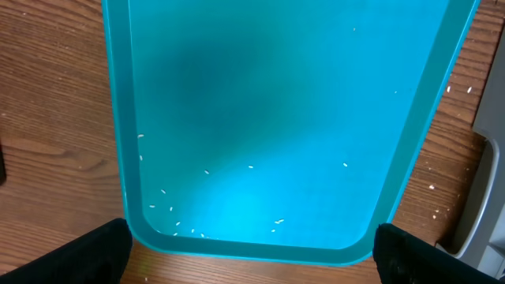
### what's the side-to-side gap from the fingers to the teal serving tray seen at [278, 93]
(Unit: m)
right: 0.024

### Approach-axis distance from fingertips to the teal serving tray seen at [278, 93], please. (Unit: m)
0.172

